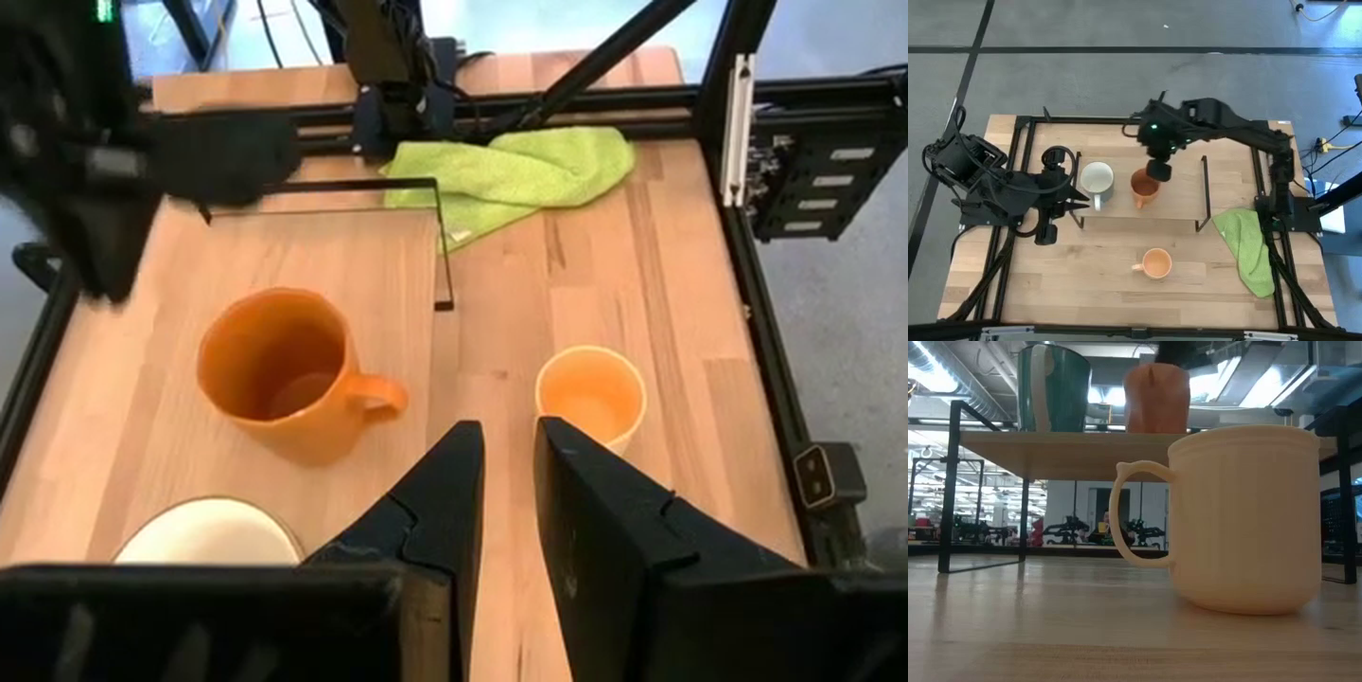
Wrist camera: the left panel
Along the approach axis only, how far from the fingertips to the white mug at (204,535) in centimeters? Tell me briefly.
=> About 14.0cm along the axis.
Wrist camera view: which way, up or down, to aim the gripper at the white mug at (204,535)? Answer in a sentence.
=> Shift down.
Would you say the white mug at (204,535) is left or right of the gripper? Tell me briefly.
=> left
